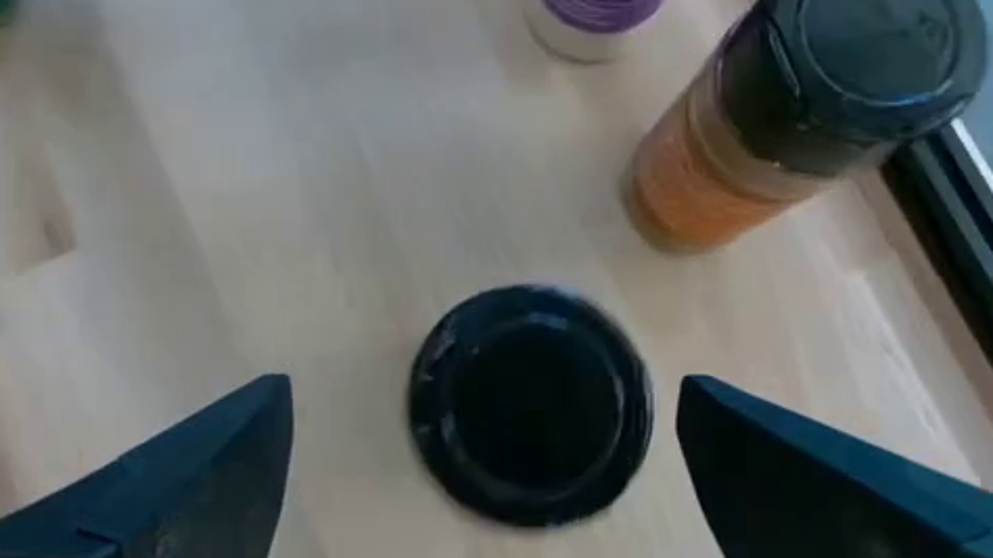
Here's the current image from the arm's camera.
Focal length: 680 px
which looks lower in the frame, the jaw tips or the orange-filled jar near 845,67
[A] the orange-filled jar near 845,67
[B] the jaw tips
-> B
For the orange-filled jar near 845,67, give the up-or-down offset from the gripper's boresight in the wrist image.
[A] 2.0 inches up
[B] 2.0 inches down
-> A
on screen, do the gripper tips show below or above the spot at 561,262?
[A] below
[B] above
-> A
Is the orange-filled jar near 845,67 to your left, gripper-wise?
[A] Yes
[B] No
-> B
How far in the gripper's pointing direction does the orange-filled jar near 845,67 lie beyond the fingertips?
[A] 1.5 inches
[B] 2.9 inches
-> A
